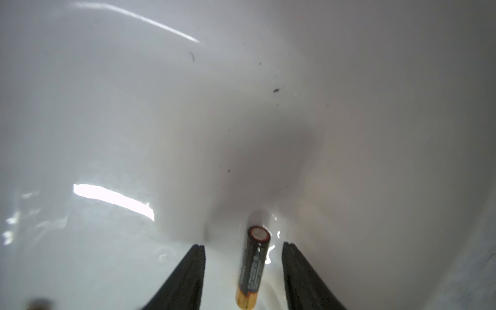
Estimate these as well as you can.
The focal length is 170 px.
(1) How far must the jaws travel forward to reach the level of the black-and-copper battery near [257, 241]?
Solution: 0.007 m
